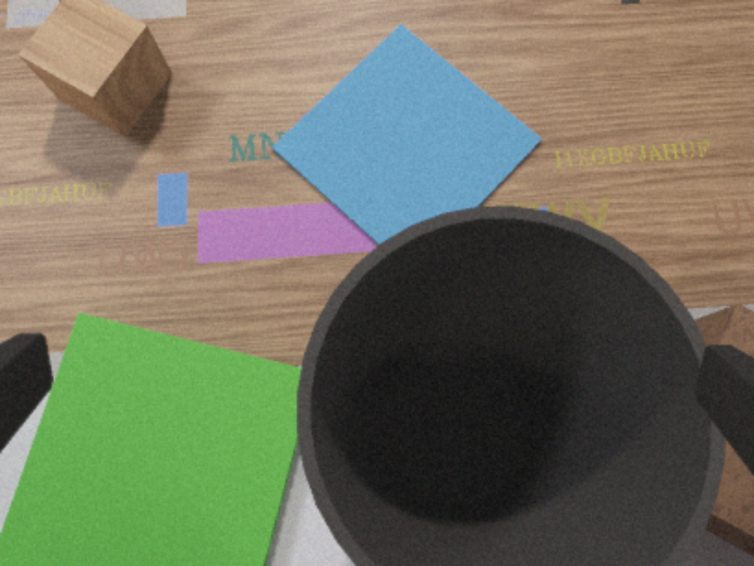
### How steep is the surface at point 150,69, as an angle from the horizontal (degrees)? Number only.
90

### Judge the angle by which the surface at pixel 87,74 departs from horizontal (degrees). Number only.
0

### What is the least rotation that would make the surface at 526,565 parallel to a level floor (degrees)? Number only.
83

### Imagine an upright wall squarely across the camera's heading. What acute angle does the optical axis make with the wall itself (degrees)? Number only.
13

